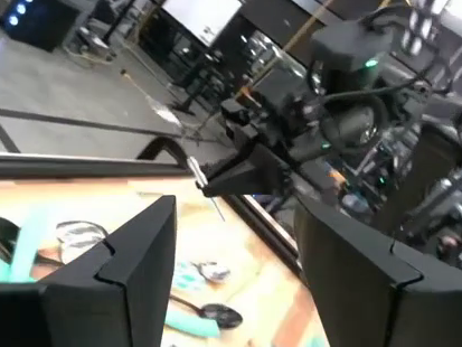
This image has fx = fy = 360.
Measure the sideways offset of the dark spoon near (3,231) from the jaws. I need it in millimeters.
left by 181

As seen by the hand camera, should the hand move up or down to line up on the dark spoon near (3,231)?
down

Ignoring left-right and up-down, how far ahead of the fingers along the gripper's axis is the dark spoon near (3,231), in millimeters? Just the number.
169

